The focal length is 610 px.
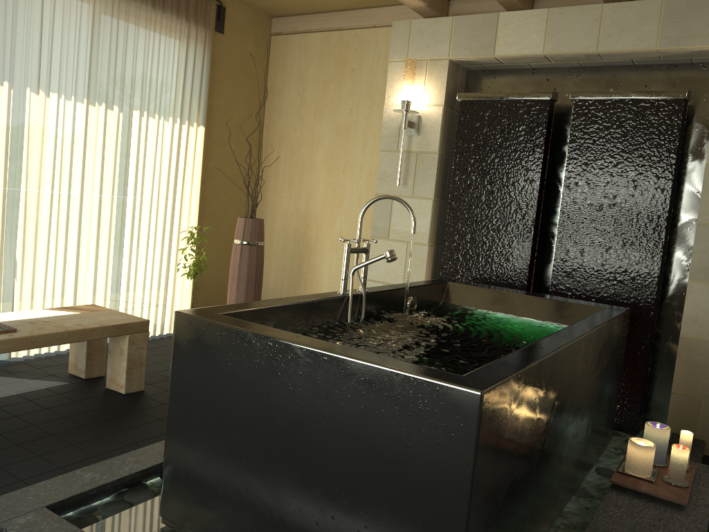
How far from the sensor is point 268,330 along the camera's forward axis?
6.09 feet

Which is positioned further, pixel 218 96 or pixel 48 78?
pixel 218 96

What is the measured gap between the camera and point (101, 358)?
3581 mm

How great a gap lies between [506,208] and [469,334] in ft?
4.60

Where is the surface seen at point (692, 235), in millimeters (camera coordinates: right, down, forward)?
(1963, -121, 3563)

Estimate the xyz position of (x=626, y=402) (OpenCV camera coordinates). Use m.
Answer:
(1.55, 0.84, 3.51)

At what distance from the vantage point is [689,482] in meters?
2.32

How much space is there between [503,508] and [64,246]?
10.6 feet

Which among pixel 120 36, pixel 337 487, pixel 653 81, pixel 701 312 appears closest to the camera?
pixel 337 487

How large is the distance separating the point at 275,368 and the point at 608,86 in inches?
119

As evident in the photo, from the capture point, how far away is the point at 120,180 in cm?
418

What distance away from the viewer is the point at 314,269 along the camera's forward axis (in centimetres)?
507

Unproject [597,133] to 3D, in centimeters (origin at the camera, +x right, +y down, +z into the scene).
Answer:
(141, -72, 357)

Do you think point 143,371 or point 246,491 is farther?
point 143,371

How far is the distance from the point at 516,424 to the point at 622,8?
2772 millimetres

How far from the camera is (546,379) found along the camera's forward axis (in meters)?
1.93

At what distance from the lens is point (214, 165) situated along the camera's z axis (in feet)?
16.2

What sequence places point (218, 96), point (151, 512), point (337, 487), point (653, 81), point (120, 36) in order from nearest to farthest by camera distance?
point (337, 487)
point (151, 512)
point (653, 81)
point (120, 36)
point (218, 96)

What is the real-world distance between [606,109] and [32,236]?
3485 millimetres

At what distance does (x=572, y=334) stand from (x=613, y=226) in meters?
1.47

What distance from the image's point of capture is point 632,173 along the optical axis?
11.4 feet

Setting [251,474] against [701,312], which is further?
[701,312]

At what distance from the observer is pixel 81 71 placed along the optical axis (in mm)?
3834
